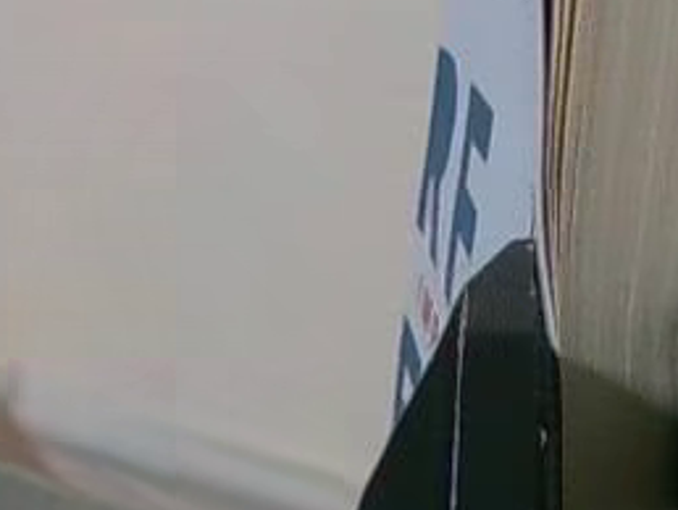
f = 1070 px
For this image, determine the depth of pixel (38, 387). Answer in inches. 14.7 inches.
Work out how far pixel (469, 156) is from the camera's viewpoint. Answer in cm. 14.0 centimetres.
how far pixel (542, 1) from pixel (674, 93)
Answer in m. 0.013 metres.
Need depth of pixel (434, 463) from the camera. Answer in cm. 7.6 centimetres.
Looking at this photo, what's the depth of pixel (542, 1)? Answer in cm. 8.3 centimetres.
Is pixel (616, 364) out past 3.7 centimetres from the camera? Yes.
